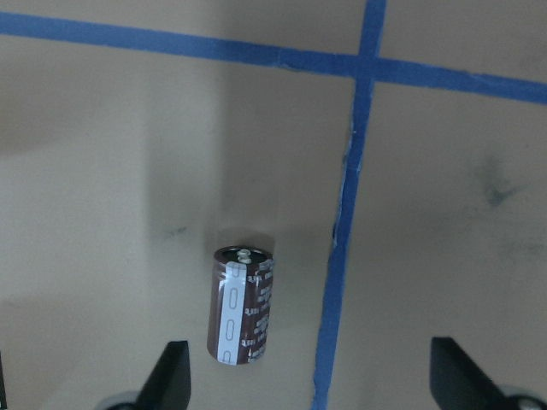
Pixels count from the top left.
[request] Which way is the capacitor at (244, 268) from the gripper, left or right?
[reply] Left.
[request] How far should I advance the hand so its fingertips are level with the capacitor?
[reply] Around 2.1 centimetres.
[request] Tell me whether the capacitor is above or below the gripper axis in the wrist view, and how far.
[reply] 2.7 centimetres up.
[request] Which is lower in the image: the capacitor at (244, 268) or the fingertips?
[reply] The fingertips.
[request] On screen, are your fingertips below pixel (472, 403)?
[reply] No.
